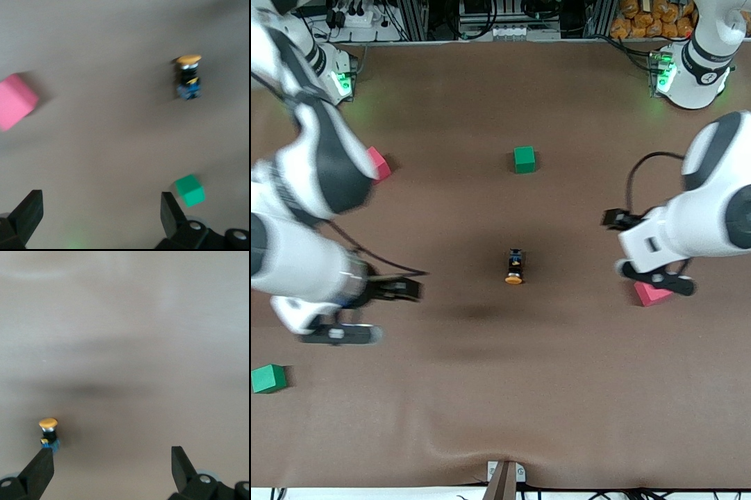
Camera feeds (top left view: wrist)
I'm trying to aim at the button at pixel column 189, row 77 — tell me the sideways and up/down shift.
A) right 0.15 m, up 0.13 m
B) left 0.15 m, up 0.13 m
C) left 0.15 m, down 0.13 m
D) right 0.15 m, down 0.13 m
A)
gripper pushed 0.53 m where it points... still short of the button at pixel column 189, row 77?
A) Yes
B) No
B)
